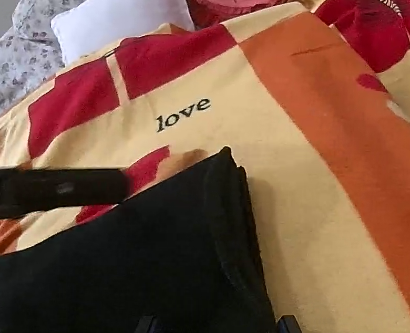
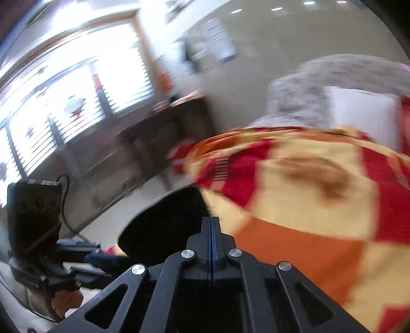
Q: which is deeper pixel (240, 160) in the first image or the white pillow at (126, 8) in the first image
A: the white pillow at (126, 8) in the first image
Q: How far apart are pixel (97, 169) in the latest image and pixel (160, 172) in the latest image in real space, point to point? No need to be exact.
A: 1.09 m
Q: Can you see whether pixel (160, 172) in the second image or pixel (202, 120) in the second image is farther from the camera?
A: pixel (202, 120) in the second image
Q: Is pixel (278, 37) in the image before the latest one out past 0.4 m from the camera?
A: no
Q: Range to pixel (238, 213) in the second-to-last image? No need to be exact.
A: 0.15 m
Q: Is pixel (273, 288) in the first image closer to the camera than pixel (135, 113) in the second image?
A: yes
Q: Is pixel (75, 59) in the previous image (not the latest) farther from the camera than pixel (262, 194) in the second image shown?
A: yes
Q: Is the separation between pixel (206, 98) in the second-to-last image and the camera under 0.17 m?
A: no
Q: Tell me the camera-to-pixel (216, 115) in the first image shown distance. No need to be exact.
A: 0.27 m
